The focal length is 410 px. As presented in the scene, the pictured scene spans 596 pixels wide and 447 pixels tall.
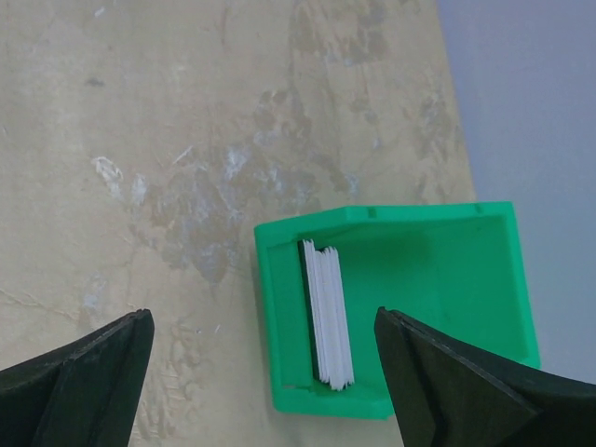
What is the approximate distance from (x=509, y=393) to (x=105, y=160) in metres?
0.259

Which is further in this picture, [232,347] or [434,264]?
[434,264]

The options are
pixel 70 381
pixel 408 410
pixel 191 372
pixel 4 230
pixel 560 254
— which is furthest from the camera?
pixel 560 254

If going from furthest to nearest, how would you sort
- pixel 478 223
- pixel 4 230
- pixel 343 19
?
pixel 343 19 → pixel 478 223 → pixel 4 230

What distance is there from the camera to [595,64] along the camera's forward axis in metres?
0.312

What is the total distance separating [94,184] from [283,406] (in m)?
0.185

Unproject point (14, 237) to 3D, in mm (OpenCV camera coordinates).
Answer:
(-170, 8, 228)

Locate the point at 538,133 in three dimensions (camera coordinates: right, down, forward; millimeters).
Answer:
(201, -75, 351)

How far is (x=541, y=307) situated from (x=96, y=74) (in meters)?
0.398

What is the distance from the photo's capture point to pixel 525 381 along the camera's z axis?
0.244ft

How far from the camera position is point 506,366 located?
0.286 ft

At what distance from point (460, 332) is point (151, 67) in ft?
1.024

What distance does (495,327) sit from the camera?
303 mm

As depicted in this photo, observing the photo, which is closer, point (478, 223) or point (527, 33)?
point (478, 223)

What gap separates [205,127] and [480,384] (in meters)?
0.259

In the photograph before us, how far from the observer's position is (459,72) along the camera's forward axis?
413 millimetres

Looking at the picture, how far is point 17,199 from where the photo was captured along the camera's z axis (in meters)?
0.232

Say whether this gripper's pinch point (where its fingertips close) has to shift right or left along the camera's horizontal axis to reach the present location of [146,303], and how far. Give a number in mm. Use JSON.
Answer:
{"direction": "left", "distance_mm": 86}

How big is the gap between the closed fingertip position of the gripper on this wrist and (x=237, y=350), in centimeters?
14.4

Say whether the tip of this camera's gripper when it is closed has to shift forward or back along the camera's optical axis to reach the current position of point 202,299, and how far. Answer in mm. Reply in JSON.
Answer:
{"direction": "forward", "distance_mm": 126}

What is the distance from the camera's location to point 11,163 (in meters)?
0.234

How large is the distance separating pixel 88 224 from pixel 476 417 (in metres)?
0.240

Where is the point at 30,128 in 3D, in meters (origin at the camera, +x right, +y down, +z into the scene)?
(-0.169, -0.060, 0.242)

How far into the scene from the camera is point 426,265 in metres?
0.350

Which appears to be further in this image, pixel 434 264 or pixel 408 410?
pixel 434 264

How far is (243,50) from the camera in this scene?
0.318m

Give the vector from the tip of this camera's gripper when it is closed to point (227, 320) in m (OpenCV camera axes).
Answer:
(-0.036, 0.030, 0.132)
